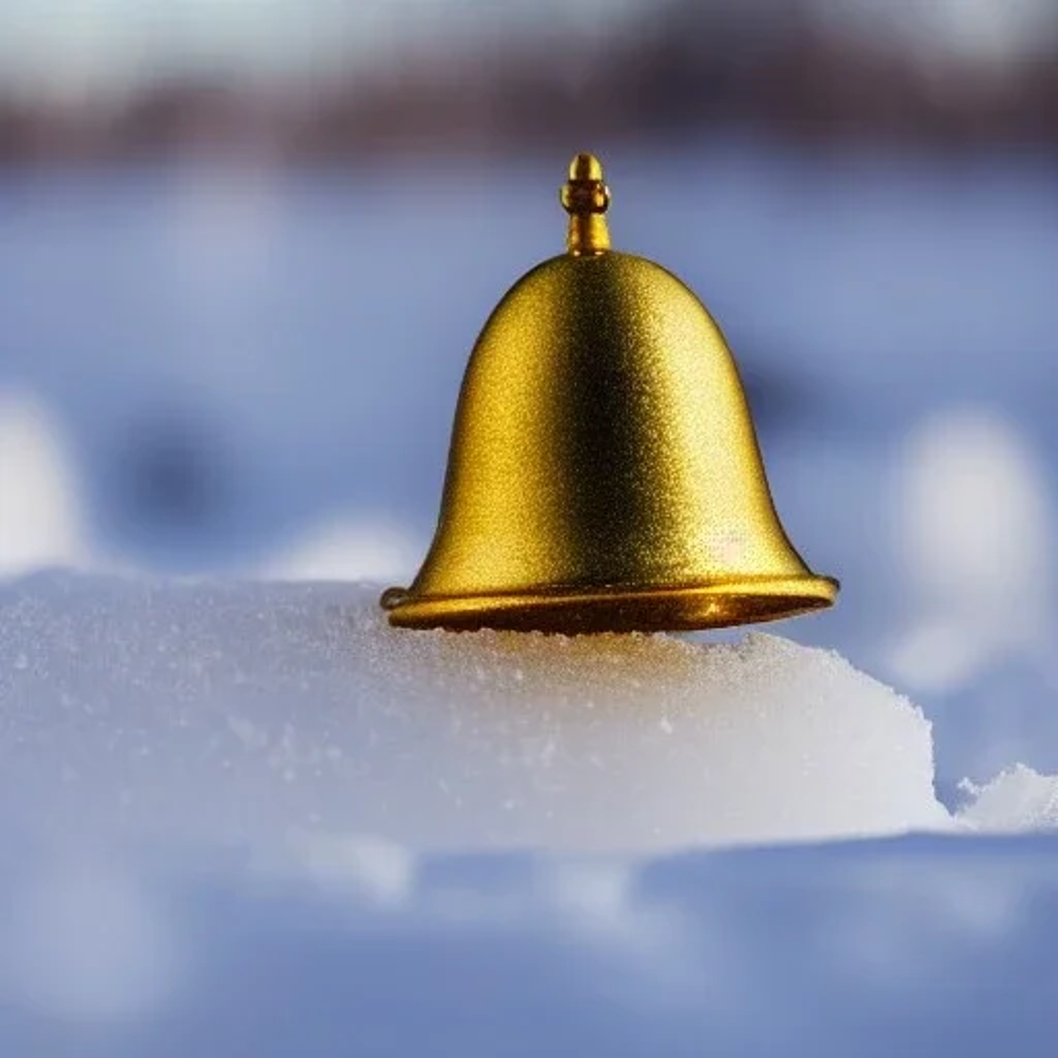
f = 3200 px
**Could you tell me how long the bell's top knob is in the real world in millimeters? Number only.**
11

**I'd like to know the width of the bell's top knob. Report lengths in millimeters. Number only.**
5

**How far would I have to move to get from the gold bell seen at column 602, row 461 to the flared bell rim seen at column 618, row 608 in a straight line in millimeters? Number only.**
19

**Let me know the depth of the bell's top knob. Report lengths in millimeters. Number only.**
360

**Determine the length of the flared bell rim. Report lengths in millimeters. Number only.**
49

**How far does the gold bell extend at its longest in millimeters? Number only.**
53

